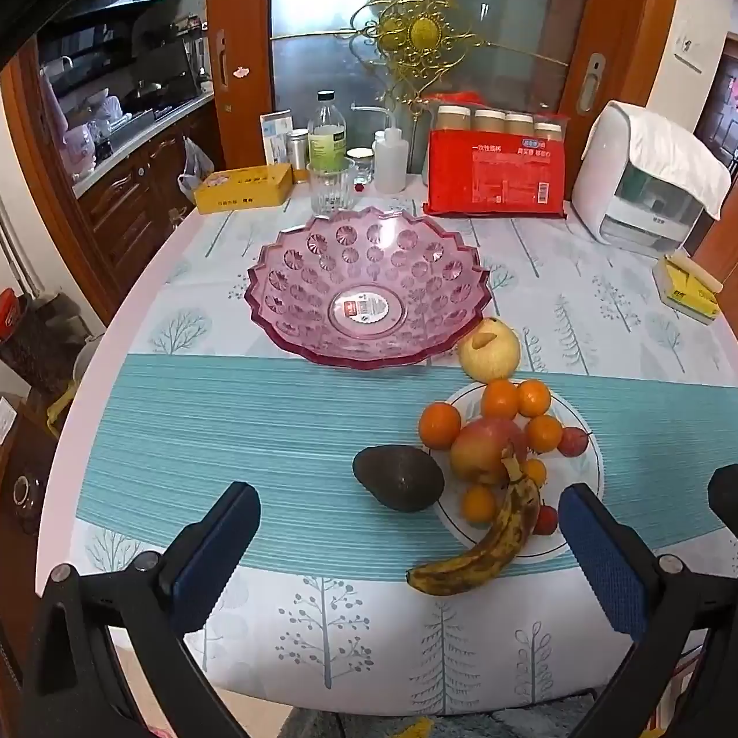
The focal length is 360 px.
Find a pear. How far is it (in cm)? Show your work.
Pixel: (490, 352)
Edges: (467, 376), (513, 331)
Size in pixels = √((513 - 467)² + (376 - 331)²) = 64 px
Physical size ≈ 6.9 cm
Depth = focal length · physical size / size in pixels = 360 · 6.9 / 64 = 38.8 cm
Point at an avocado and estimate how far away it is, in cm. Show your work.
Pixel: (399, 477)
Edges: (356, 478), (444, 478)
Size in pixels = 444 - 356 = 88 px
Physical size ≈ 7.5 cm
Depth = focal length · physical size / size in pixels = 360 · 7.5 / 88 = 30.7 cm
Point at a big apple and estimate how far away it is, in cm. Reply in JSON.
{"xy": [486, 450], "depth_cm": 28.9}
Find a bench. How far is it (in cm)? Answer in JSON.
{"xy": [233, 410], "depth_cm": 35.5}
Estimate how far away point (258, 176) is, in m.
0.558
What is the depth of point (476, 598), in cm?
27.4
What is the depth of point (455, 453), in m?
0.305
